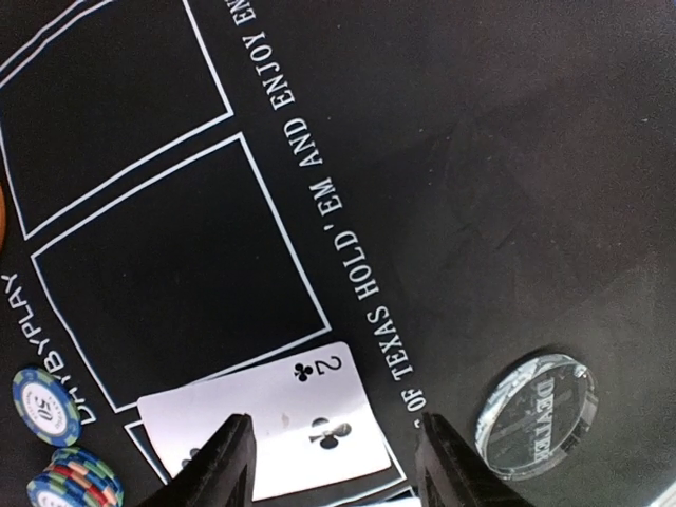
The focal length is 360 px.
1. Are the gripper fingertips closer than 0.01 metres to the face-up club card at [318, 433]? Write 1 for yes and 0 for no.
0
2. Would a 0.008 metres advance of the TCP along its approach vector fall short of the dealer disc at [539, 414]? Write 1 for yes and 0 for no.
1
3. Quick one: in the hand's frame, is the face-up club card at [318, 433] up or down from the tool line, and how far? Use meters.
down: 0.024 metres
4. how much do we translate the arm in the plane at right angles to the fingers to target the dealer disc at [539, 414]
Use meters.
right: 0.084 metres; down: 0.028 metres
